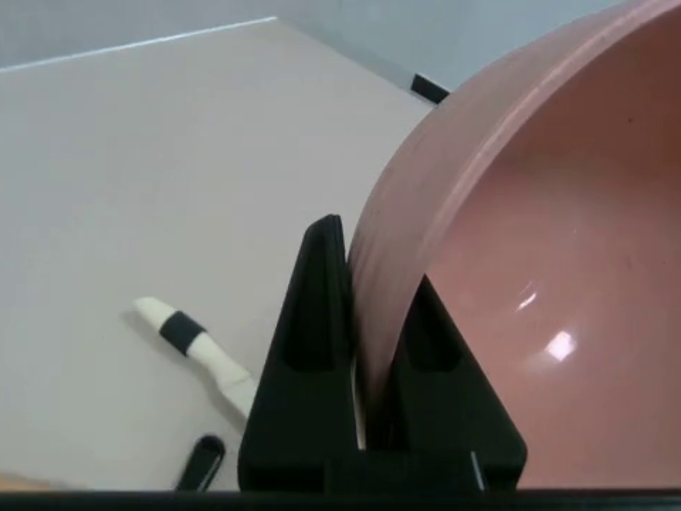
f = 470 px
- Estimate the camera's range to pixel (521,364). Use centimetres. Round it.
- 16cm
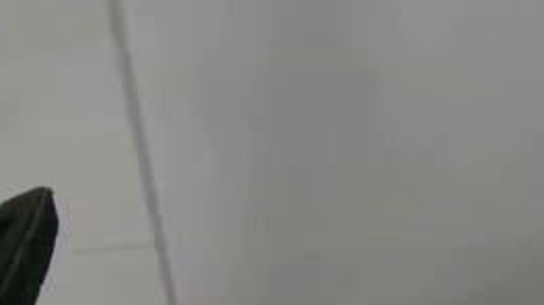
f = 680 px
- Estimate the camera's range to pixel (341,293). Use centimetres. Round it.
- 57cm
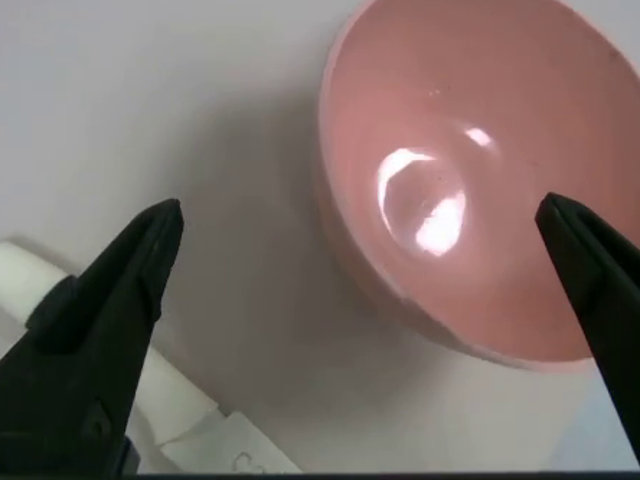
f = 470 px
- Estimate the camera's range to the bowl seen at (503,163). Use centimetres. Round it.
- 23cm
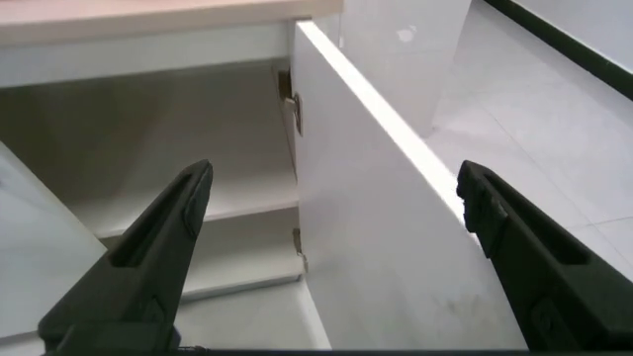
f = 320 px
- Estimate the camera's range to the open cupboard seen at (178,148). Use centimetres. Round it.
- 69cm
